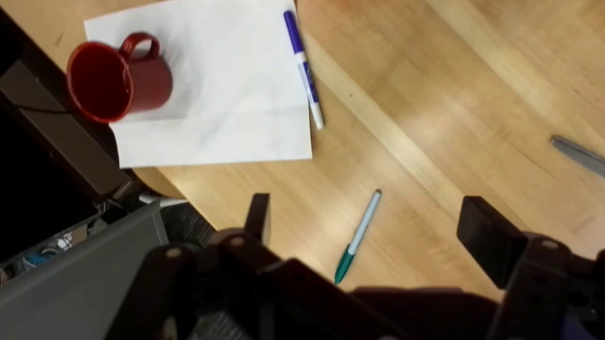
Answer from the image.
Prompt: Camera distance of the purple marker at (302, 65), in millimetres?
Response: It's roughly 389 millimetres from the lens.

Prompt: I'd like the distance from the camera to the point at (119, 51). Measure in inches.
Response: Maybe 14.7 inches.

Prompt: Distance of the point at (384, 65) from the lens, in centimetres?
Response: I'd say 37.6 centimetres.

